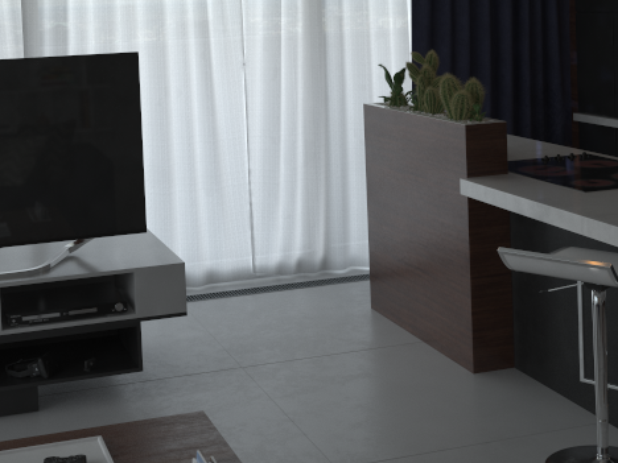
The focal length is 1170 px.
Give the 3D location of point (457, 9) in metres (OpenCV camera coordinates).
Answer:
(0.80, -1.19, 6.22)

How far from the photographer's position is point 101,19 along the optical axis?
18.5ft

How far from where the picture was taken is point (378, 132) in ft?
17.3

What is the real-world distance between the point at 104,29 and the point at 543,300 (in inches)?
99.9

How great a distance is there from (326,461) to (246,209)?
7.82 ft

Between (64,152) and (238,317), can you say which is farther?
(238,317)

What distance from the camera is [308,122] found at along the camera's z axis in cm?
611

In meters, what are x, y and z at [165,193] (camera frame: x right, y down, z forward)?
(-0.72, -0.19, 5.88)

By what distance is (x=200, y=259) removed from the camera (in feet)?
19.8

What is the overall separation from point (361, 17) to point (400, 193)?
135 cm

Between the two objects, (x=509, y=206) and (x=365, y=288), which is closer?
(x=509, y=206)

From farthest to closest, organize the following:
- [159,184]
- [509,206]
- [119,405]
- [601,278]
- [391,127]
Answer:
[159,184] > [391,127] > [119,405] > [509,206] > [601,278]

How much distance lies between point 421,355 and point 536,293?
2.10 ft

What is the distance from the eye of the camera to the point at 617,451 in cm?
384

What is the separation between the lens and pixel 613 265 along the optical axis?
11.7 ft

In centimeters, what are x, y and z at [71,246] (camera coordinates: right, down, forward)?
(-93, 6, 461)

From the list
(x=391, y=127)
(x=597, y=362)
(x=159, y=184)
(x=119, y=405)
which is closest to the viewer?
(x=597, y=362)

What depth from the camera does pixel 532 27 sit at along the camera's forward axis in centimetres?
639

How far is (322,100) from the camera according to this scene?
240 inches

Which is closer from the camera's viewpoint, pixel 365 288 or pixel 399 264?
pixel 399 264

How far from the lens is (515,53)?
253 inches

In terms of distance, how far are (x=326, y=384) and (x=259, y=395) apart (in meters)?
0.27

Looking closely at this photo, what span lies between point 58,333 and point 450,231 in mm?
1556
